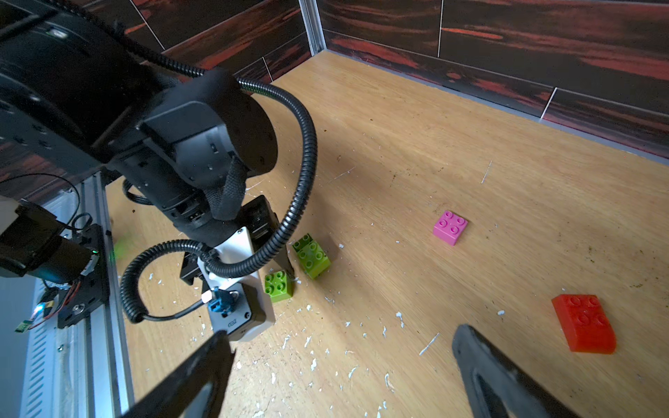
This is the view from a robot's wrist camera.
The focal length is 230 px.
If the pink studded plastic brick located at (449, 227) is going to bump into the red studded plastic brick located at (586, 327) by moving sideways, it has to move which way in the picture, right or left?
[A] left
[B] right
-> B
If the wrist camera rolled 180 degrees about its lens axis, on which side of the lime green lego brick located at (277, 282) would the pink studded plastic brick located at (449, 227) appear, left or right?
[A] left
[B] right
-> A
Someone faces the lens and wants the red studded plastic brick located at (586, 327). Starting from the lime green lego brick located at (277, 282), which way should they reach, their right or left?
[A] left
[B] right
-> A
